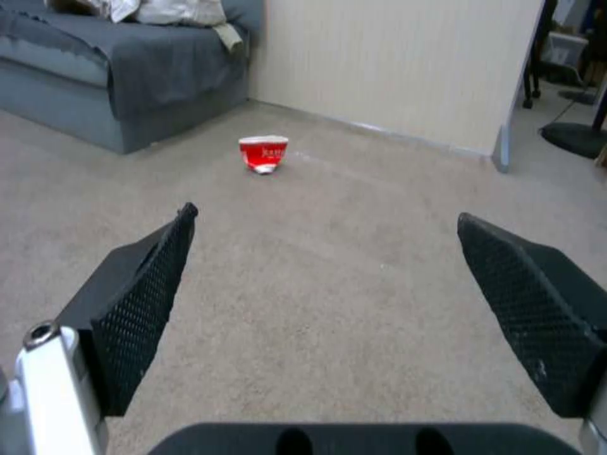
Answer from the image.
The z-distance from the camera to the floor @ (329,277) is 0.654 metres.
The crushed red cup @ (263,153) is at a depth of 0.990 metres.
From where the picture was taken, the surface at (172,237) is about 0.100 metres away.
